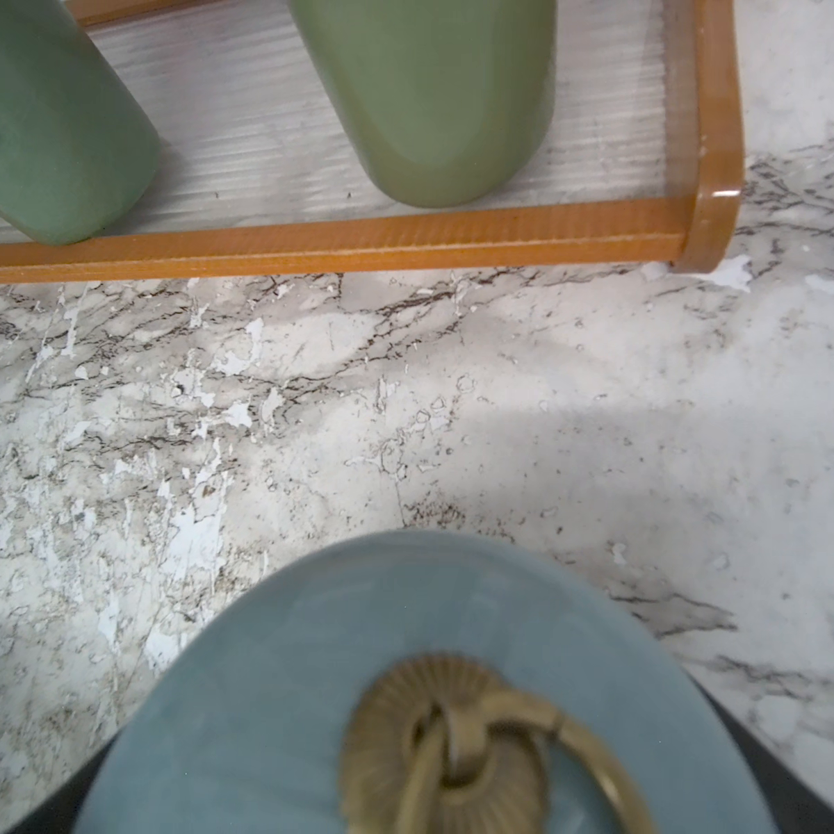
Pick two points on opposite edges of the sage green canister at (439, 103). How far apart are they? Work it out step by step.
Real span ≈ 7.1 cm
Edges: (333, 103), (553, 103)
Apparent span = 553 − 333 = 220 px
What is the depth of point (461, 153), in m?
0.145
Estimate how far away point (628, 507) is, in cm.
14.1
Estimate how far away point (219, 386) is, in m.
0.195
